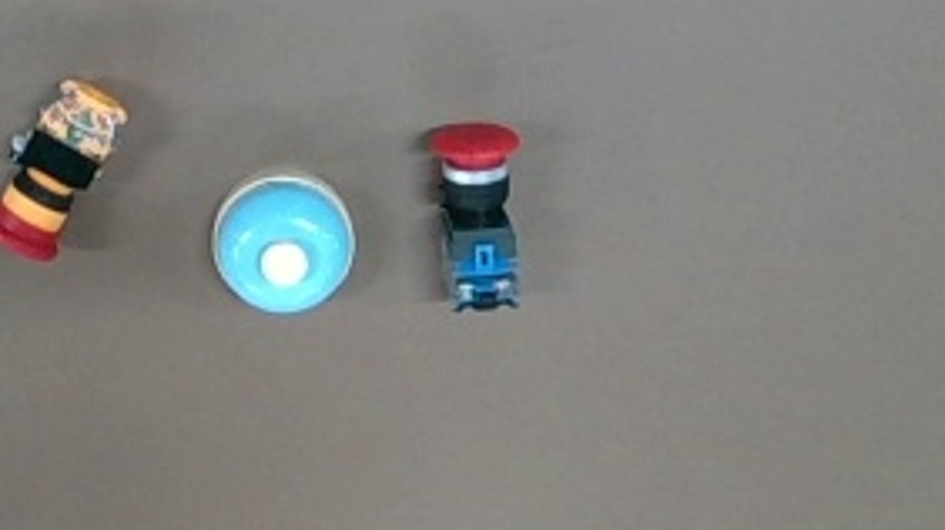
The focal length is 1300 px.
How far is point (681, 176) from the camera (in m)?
0.596
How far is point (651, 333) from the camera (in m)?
0.611
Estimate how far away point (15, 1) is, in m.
0.577
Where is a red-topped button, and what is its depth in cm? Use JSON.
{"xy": [477, 149], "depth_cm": 56.0}
